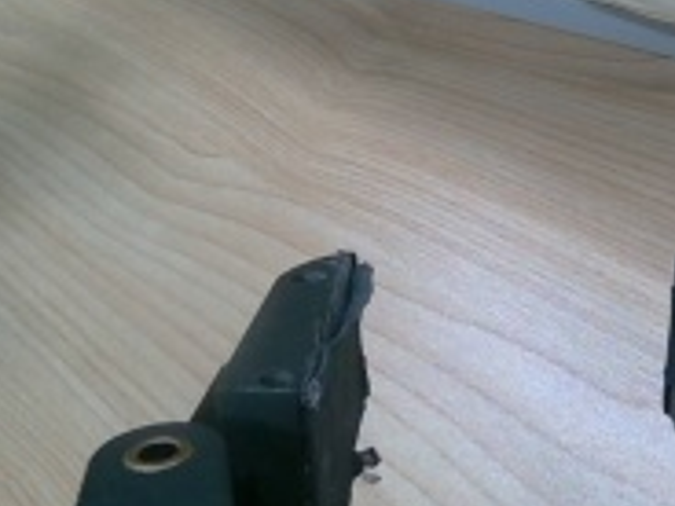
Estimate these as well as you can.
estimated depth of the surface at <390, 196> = 9 inches
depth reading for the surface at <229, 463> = 3 inches
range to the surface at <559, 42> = 9 inches
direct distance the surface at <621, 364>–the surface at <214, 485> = 5 inches
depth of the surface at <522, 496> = 6 inches
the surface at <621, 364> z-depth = 6 inches
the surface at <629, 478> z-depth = 6 inches
